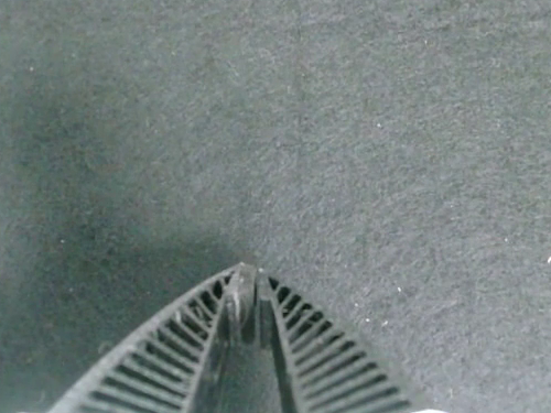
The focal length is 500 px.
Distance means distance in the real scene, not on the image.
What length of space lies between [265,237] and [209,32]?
3.56 inches

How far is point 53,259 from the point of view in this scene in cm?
18.9

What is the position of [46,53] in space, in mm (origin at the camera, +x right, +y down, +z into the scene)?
(-97, -65, 212)

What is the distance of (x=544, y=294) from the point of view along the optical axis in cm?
17.3

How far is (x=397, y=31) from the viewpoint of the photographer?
20.2 cm

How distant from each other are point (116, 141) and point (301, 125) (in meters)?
0.074

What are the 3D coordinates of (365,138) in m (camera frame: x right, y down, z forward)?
(0.034, -0.026, 0.191)

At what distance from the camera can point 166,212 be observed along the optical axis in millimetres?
190

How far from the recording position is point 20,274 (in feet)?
0.617

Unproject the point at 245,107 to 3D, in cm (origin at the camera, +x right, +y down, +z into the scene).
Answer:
(-1.2, -3.9, 19.8)

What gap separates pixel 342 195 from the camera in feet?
0.611

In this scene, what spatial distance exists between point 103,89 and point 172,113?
32 millimetres

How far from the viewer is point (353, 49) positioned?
201mm

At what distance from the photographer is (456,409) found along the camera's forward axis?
16.7 centimetres

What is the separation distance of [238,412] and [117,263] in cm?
7.0

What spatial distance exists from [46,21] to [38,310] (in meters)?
0.123

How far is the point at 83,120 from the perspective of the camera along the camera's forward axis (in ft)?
0.664

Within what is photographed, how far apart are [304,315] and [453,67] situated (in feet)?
0.425
